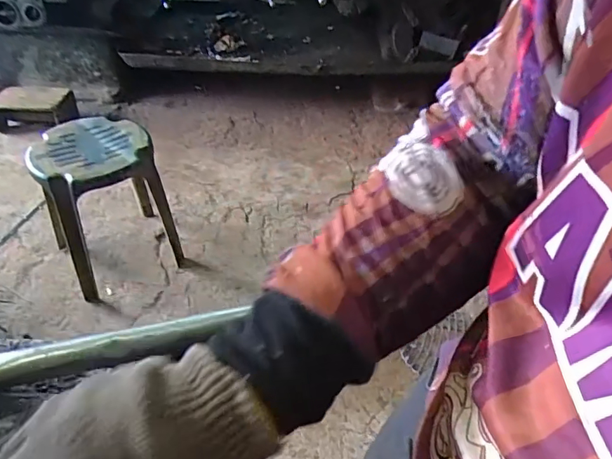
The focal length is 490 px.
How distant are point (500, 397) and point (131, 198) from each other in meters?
1.726

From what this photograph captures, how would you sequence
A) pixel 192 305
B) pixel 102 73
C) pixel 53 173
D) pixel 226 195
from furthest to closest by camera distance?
pixel 102 73
pixel 226 195
pixel 192 305
pixel 53 173

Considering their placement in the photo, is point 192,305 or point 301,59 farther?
point 301,59

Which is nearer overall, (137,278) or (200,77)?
(137,278)

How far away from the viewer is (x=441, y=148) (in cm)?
27.3

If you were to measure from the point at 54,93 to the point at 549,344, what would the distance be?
2.370 m

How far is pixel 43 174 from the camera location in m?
1.300

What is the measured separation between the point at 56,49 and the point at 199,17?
671mm

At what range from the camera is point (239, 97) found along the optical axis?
7.435ft

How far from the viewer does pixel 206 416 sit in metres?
0.231

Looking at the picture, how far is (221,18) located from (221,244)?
1.286 m

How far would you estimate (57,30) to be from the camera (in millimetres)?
2137

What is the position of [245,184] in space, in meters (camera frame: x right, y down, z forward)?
(-0.241, -0.179, 1.955)

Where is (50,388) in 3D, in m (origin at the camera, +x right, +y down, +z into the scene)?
(-0.174, 0.109, 0.336)

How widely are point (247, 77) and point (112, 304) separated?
1167 mm

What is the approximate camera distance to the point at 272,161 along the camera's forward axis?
205.2 cm

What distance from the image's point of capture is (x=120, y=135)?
4.593ft

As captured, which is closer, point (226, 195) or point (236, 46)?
point (226, 195)

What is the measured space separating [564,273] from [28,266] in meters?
1.771

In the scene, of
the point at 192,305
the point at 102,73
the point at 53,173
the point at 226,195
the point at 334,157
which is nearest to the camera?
the point at 53,173

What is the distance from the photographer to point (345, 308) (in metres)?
0.257

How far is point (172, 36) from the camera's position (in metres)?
2.440

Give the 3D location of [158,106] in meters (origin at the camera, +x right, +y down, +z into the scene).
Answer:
(-0.667, -0.554, 2.225)
